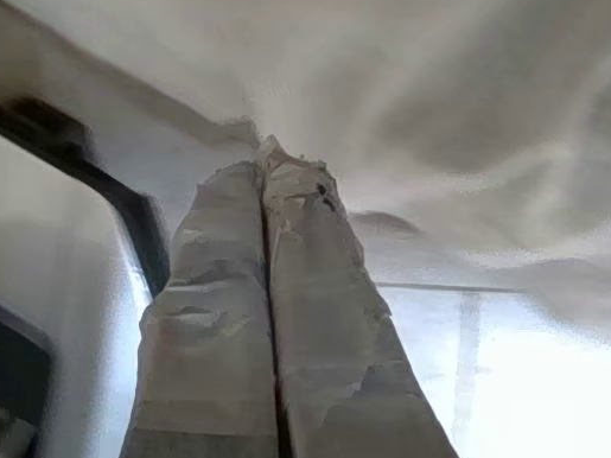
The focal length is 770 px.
The spot at pixel x=420, y=191 is at a depth of 22 centimeters.
Taking the spot at pixel x=394, y=164 as the reference, the spot at pixel x=29, y=223 is farther away by 22 centimeters.
From where the picture was taken, the spot at pixel x=565, y=123 is about 20 centimeters away.
The spot at pixel x=286, y=33 appears at a camera distance of 20 centimeters.
The depth of the spot at pixel x=255, y=31 is 20 centimeters.
